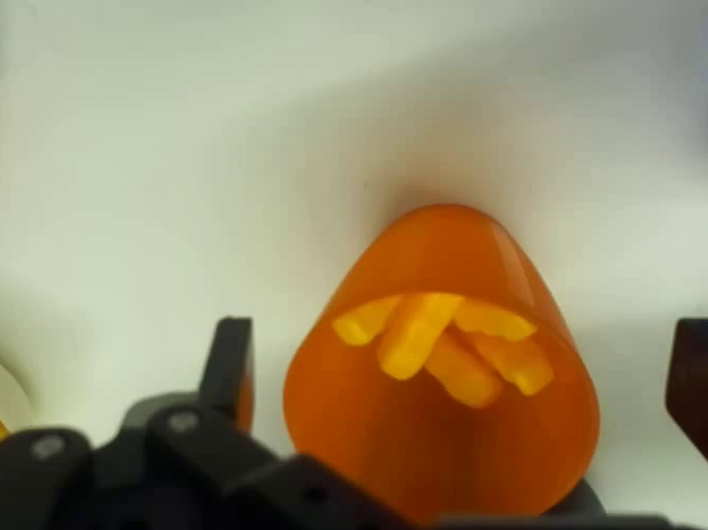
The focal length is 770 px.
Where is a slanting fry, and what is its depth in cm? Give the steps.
Location: (424, 310)
Endpoints: (392, 315), (435, 342)
Size in the image = sqrt((435 - 392)**2 + (342 - 315)**2) = 51 px
Real size ~ 1.5 cm
Depth = focal length * real size / size in the image = 770 * 1.5 / 51 = 22.6 cm
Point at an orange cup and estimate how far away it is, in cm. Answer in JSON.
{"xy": [447, 457], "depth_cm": 23.0}
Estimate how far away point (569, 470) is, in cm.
19.6
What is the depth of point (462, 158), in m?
0.246
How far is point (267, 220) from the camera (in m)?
0.271
